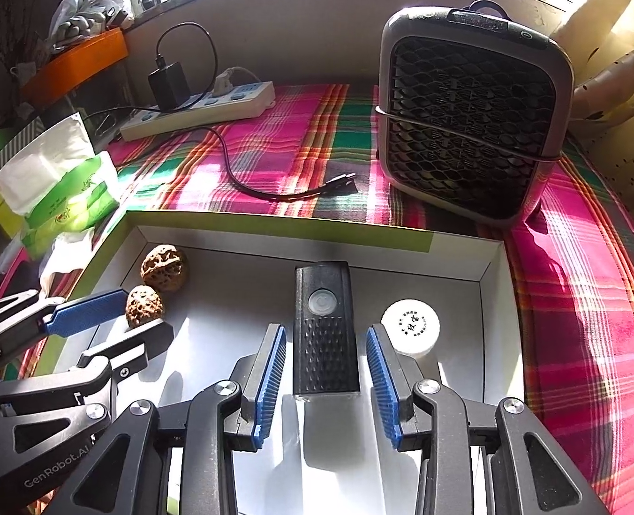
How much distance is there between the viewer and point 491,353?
0.115m

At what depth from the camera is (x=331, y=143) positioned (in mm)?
259

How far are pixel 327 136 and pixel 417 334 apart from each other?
219mm

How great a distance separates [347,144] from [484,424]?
0.249 meters

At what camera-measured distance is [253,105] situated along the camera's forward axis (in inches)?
12.26

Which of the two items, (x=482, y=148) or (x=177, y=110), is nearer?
(x=482, y=148)

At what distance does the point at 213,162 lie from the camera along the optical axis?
26.0 cm

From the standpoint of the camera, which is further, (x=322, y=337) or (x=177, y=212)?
(x=177, y=212)

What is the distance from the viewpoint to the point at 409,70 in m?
0.128

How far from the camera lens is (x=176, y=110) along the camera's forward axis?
0.332 meters

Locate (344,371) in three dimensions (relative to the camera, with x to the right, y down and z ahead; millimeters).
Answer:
(11, 45, 108)

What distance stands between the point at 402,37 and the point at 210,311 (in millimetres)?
187

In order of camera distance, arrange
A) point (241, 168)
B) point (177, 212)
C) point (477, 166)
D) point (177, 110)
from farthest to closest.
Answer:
point (177, 110) → point (241, 168) → point (177, 212) → point (477, 166)

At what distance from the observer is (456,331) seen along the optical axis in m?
0.132

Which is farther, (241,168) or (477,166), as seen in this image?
(241,168)

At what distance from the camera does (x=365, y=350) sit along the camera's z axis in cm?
13.3

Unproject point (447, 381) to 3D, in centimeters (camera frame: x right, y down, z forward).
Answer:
(6.1, 5.8, 11.7)

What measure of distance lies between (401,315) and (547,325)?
9.7 centimetres

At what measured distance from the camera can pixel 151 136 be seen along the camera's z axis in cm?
35.3

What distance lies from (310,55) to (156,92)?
0.249 m

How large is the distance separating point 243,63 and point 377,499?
0.572 meters

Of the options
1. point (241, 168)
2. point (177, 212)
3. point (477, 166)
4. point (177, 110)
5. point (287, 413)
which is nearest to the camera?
point (287, 413)

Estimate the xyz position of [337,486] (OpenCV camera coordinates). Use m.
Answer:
(0.008, 0.097, 0.094)
